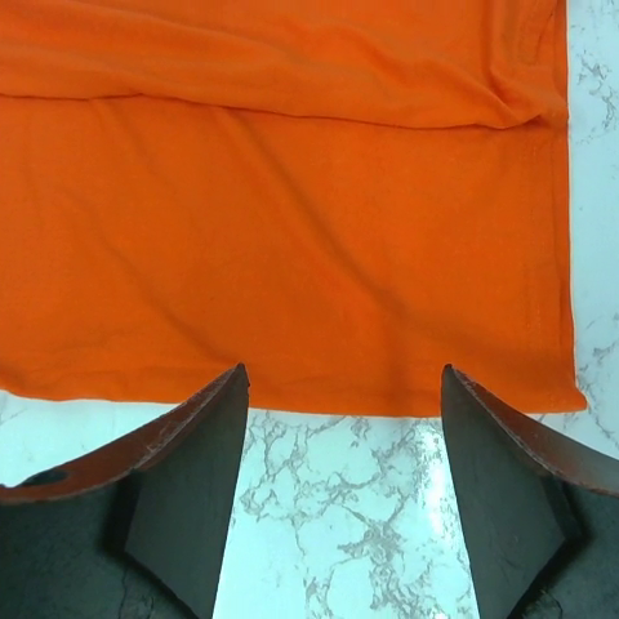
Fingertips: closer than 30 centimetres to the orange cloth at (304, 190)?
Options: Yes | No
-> Yes
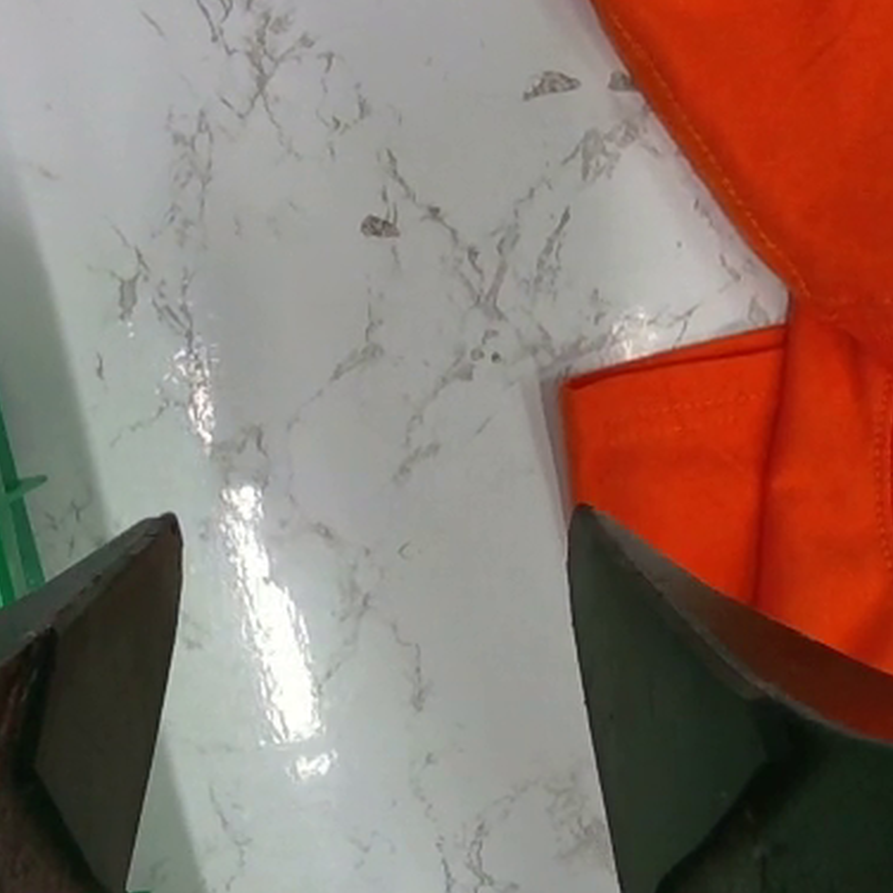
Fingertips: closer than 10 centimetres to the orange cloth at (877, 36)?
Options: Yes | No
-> No
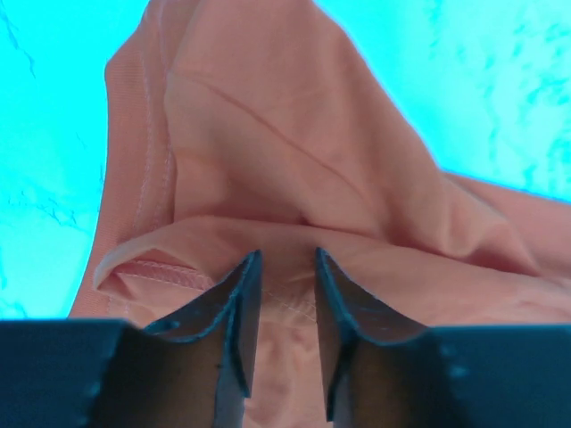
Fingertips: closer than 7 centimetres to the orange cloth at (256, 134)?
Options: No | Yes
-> Yes
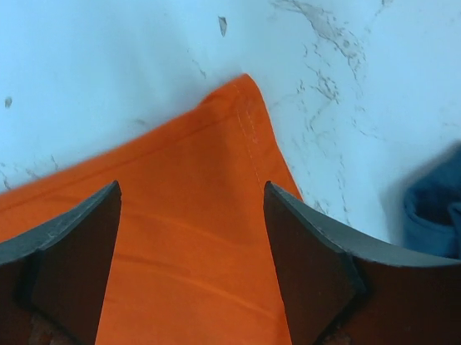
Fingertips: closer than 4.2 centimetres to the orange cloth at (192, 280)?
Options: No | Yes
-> No
